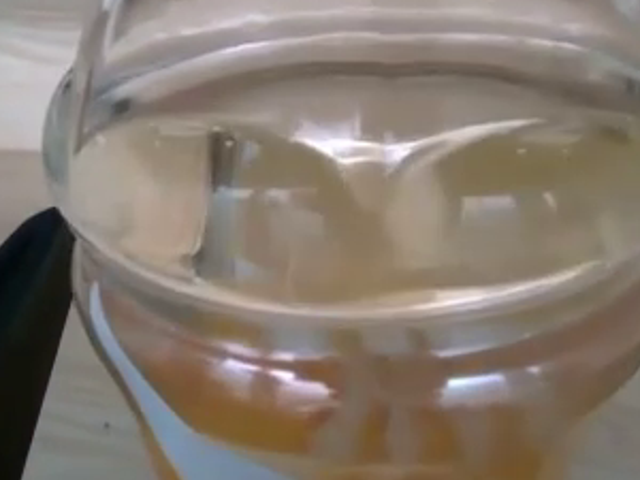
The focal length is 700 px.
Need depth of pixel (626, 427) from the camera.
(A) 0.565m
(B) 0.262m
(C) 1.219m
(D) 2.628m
(B) 0.262m
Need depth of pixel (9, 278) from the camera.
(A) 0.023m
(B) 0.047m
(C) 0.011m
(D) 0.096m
(D) 0.096m
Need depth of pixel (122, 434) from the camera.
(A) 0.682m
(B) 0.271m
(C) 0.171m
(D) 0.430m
(B) 0.271m
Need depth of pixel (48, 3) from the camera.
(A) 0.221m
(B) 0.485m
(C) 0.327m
(B) 0.485m
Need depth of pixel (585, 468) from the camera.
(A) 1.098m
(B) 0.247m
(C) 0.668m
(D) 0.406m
(B) 0.247m
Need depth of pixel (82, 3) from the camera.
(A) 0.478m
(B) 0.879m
(A) 0.478m
